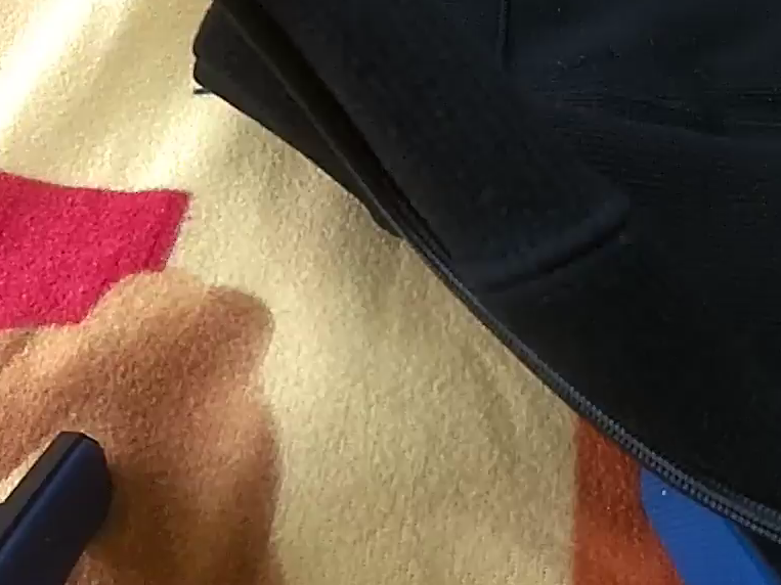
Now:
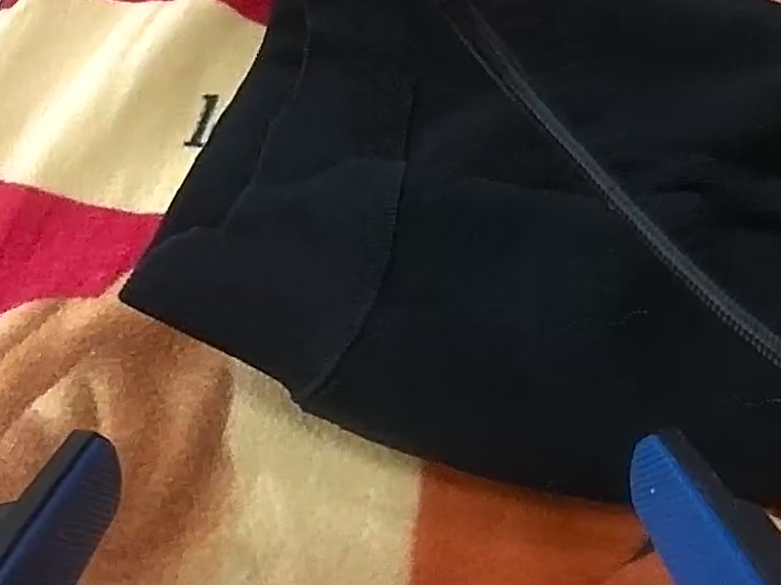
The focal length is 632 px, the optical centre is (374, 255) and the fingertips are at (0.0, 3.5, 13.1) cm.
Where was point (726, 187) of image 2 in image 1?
out of view
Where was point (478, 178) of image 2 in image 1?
[619, 118]
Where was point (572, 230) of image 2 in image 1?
[771, 185]
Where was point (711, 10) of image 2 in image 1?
out of view
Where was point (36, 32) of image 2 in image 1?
out of view
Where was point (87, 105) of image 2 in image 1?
[63, 54]
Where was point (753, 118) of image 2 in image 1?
out of view
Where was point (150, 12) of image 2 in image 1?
out of view
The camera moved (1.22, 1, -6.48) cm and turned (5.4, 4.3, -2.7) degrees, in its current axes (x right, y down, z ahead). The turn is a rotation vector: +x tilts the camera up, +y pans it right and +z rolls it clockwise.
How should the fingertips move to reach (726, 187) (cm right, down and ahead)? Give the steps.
Match in image 1: out of view, so can't triangulate
Depth by eye ~ 21.7 cm
Right of the camera ~ 13.7 cm
Down from the camera ~ -2.6 cm
From the fingertips = (right, down, depth) - fingertips = (13.7, -2.6, 21.7) - (0.0, 3.5, 13.1) = (13.7, -6.1, 8.6) cm
If I closed now, would that point be between the fingertips? no
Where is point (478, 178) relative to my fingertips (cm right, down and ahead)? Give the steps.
Match in image 1: (619, 118)
Lens distortion: too large to triangulate
Depth by eye ~ 21.9 cm
Right of the camera = (x - centre x) * depth / focal length = (478 - 374) * 21.9 / 632 = 3.6 cm
Down from the camera = (y - centre y) * depth / focal length = (178 - 255) * 21.9 / 632 = -2.7 cm
From the fingertips = (right, down, depth) - fingertips = (3.6, -2.7, 21.9) - (0.0, 3.5, 13.1) = (3.6, -6.2, 8.8) cm
If I closed now, would that point be between the fingertips? no
